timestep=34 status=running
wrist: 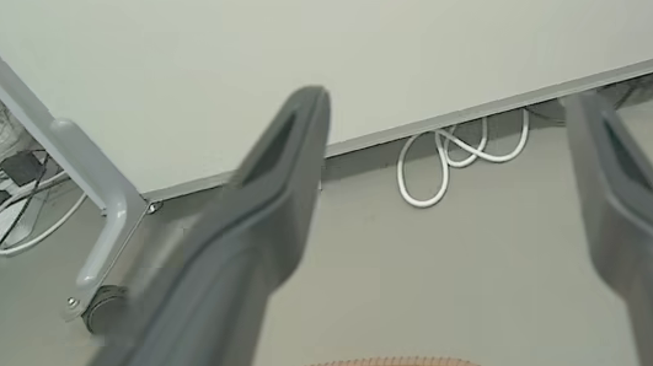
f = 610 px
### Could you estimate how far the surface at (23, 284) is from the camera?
about 114.7 cm

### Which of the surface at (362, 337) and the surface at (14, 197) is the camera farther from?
the surface at (14, 197)

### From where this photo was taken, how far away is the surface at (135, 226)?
about 100.3 cm

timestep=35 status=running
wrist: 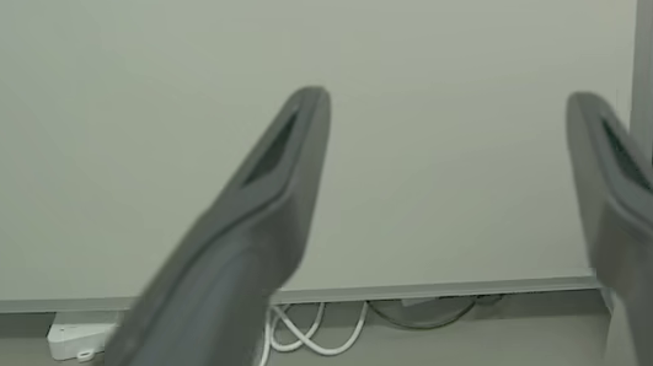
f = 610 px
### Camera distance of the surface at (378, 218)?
about 76.0 cm

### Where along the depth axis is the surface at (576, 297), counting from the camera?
about 84.6 cm

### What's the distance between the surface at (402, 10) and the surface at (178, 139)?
about 30.3 cm

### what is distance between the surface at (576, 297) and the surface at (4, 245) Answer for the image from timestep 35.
about 75.6 cm

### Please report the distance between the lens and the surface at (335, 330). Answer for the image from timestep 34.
about 74.1 cm

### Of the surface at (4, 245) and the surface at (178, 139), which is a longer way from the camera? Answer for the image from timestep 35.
the surface at (4, 245)

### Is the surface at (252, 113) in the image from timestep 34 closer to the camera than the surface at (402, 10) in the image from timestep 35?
nope

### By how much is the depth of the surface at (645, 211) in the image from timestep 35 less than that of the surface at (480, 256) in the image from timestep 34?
63.3 cm

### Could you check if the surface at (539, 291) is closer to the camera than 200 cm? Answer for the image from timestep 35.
yep

